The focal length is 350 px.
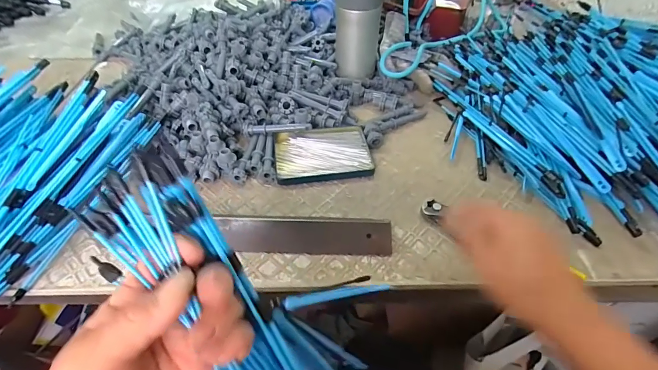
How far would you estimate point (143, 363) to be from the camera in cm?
18.1

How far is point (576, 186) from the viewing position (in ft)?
1.361

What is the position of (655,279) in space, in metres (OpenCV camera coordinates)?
(0.333, 0.096, 0.352)

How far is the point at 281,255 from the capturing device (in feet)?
1.218

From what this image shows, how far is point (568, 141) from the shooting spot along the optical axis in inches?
16.98

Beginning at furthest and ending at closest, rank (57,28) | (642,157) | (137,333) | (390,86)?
(57,28) → (390,86) → (642,157) → (137,333)

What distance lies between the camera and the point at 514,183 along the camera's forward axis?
440 millimetres

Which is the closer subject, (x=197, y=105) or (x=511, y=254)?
(x=511, y=254)

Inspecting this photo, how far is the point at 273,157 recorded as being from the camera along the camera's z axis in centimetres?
45.9

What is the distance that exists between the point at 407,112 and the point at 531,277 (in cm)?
33.6

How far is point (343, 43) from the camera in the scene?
0.545 meters

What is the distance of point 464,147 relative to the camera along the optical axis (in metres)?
0.487

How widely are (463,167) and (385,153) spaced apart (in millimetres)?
105

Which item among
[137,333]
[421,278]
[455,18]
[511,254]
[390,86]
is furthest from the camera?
[455,18]

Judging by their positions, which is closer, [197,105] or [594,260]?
[594,260]

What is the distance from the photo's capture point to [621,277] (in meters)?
0.350

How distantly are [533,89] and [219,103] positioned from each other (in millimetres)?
439

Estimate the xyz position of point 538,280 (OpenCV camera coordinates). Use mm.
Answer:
(144, 66, 238)

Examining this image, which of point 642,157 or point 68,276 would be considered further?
point 642,157

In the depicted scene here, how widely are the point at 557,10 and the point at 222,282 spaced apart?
92.3 cm

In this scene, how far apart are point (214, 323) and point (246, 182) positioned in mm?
280

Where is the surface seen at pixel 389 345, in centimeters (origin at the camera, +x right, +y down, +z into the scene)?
(12.0, 32.0, 68.7)

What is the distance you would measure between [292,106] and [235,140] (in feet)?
0.329
